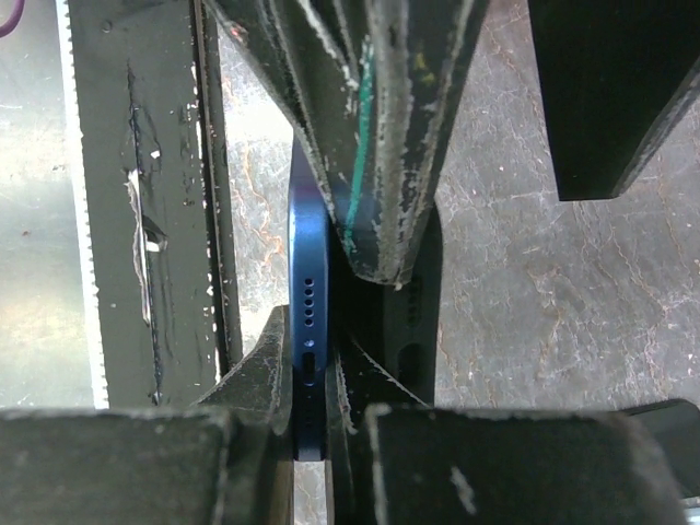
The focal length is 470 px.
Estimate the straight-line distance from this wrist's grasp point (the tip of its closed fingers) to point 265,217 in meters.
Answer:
0.26

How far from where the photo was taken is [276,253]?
0.39 m

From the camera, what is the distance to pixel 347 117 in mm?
64

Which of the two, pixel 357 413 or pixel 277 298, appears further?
pixel 277 298

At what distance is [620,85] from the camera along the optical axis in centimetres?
8.8

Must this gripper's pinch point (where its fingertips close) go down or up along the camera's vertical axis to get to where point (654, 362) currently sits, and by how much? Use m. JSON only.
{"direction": "down", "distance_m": 0.056}

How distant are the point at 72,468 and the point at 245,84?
397 millimetres

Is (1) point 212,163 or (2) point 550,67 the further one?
(1) point 212,163

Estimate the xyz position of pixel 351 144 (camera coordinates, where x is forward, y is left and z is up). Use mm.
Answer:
(66, 0, 16)

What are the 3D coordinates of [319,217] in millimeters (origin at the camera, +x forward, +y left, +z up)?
(85, 6, 8)

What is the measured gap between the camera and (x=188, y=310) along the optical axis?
1.331 ft

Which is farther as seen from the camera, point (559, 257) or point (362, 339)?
point (559, 257)

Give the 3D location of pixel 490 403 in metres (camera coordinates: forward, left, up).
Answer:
(0.378, -0.110, -0.111)

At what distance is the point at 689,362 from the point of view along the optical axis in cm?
35.7

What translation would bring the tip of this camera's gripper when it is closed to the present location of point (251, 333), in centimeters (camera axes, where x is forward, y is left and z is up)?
(25.3, 7.3, -4.3)

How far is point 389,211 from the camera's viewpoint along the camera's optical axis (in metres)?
0.07

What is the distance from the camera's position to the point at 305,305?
3.49 inches

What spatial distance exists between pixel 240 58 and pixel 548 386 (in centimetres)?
35.9

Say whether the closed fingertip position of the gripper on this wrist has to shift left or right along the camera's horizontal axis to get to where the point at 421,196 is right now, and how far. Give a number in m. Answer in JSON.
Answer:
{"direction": "right", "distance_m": 0.022}

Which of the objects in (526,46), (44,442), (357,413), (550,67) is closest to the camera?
(44,442)

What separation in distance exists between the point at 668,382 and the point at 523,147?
0.666ft

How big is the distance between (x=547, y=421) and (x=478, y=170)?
35.1cm

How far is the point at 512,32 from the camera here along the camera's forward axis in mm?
356

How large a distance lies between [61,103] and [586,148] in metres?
0.45

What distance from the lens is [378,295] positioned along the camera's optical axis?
0.09 meters

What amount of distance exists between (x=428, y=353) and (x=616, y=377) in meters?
0.33

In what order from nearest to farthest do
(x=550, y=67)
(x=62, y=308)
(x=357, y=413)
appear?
(x=357, y=413) → (x=550, y=67) → (x=62, y=308)
